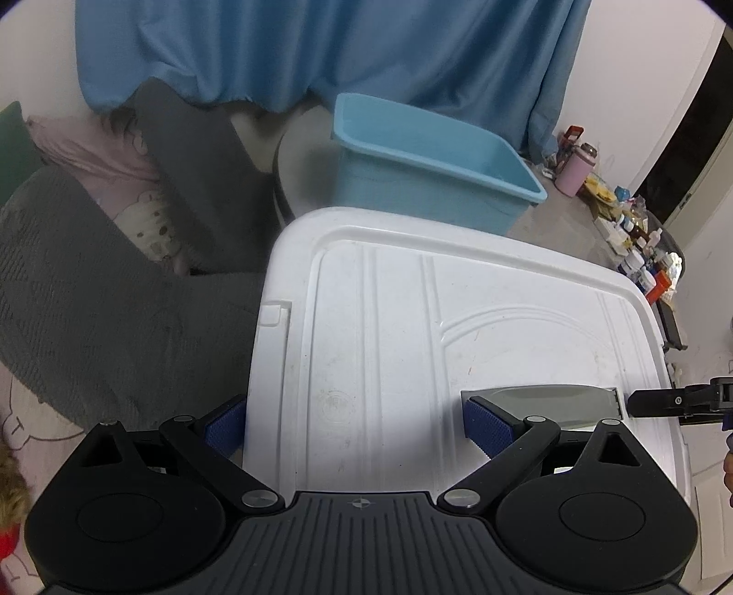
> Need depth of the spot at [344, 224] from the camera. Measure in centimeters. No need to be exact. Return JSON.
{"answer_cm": 18}
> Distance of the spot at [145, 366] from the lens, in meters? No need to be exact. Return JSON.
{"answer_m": 0.59}
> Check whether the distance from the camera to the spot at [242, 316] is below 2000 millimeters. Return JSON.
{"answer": true}
